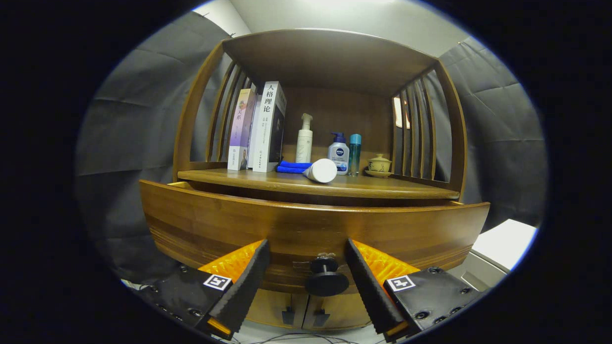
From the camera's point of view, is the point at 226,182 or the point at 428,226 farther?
the point at 226,182

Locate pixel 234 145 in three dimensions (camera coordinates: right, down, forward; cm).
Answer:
(-16.8, -7.2, 35.1)

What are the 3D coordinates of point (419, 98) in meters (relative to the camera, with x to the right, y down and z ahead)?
(0.329, -0.253, 0.342)

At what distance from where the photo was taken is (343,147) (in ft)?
1.482

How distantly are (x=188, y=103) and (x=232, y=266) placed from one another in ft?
1.025

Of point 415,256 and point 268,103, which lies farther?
point 268,103

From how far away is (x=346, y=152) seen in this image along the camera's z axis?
455mm

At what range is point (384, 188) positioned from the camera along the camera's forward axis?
0.783 feet

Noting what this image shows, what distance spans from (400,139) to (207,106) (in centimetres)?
95.1

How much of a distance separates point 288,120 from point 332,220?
1.654ft

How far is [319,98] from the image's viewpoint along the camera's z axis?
551mm

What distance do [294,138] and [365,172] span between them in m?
0.281

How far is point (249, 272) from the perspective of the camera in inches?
3.24

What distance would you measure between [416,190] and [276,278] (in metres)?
0.256

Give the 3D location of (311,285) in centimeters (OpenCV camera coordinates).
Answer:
(0.3, 10.6, 10.1)

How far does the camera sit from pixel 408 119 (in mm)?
417

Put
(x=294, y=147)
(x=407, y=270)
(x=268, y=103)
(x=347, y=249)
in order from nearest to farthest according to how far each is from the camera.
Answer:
(x=407, y=270), (x=347, y=249), (x=268, y=103), (x=294, y=147)

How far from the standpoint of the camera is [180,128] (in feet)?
0.725

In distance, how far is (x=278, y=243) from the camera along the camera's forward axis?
0.140 metres

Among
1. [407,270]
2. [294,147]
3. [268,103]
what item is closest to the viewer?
[407,270]

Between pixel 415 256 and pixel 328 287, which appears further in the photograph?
pixel 415 256

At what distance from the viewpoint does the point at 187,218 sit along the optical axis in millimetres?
144

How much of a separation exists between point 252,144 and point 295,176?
156 mm
